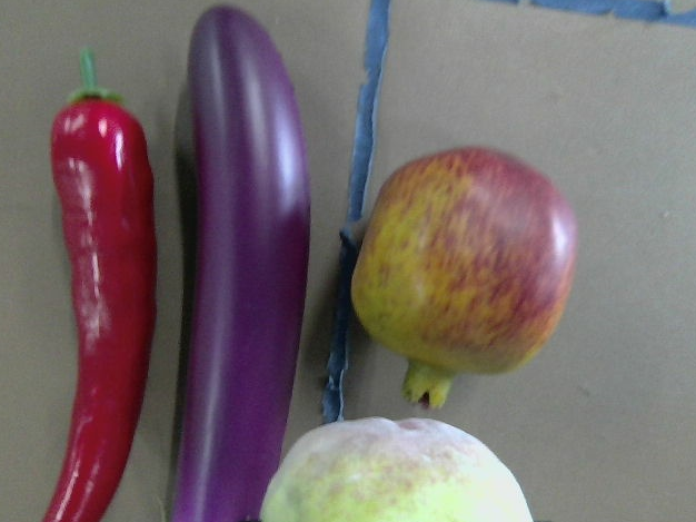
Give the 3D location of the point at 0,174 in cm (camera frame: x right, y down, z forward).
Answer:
(-14.6, -3.6, 21.5)

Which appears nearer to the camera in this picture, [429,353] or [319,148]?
[429,353]

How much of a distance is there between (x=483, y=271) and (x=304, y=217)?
7.4cm

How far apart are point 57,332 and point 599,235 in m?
0.234

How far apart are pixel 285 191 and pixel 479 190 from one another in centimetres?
7.1

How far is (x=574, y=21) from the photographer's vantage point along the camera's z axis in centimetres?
22.3

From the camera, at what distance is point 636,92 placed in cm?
22.4

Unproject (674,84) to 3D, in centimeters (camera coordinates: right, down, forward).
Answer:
(14.3, -7.7, 22.4)

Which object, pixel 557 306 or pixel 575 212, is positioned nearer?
pixel 557 306

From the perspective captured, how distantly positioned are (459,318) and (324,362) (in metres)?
0.084

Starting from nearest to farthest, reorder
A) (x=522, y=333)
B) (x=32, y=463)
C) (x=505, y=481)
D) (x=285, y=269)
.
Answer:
(x=505, y=481)
(x=522, y=333)
(x=285, y=269)
(x=32, y=463)

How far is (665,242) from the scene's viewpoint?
223 mm

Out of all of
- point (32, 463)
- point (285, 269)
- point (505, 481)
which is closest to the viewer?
point (505, 481)

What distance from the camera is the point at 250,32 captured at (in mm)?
192

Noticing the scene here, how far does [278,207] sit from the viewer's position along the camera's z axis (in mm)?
184

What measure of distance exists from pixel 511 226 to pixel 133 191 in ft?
0.446

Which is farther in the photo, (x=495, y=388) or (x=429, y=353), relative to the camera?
(x=495, y=388)

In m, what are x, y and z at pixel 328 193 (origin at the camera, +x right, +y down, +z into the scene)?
(-0.008, -0.029, 0.219)

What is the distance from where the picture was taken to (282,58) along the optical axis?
0.219 metres

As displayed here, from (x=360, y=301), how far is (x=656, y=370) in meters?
0.143

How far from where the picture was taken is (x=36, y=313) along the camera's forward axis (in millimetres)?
214

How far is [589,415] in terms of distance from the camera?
22.1 cm

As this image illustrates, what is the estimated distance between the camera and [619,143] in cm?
22.3
